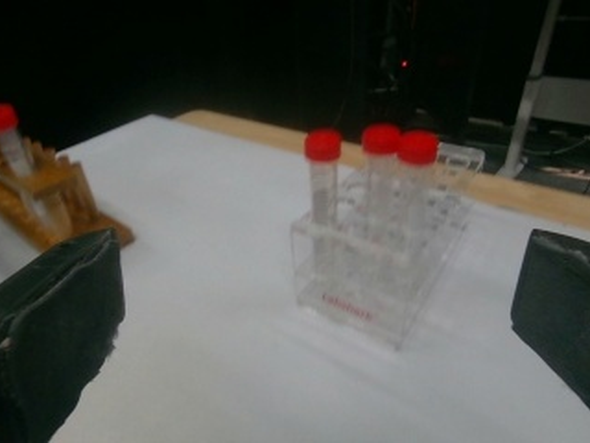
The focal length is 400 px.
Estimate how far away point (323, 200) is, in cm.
24.4
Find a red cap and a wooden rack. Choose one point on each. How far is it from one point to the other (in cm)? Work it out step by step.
Red cap: at (323, 139), depth ≈ 22.5 cm
Wooden rack: at (58, 178), depth ≈ 31.1 cm
Gap in the image plane ≈ 19.7 cm
Depth gap = 31.1 - 22.5 = 8.6 cm
Total distance = √(gap in the image plane² + depth gap²) = √(19.7² + 8.6²) = 21.5 cm
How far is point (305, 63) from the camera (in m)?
1.552
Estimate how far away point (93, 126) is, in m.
1.235
